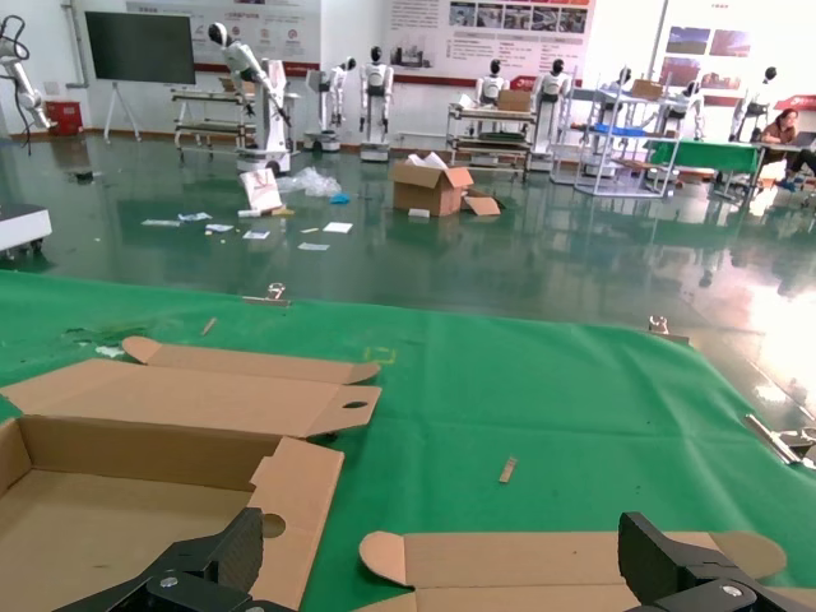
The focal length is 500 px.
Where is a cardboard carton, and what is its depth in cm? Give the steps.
Location: (431, 190)
Edges: (394, 186), (461, 193)
Size in pixels = √((461 - 394)² + (193 - 186)²) = 67 px
Physical size ≈ 58.4 cm
Distance from the camera = focal length · physical size / size in pixels = 500 · 58.4 / 67 = 435.8 cm
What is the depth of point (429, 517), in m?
0.395
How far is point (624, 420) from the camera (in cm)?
53.0
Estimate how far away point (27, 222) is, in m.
2.646
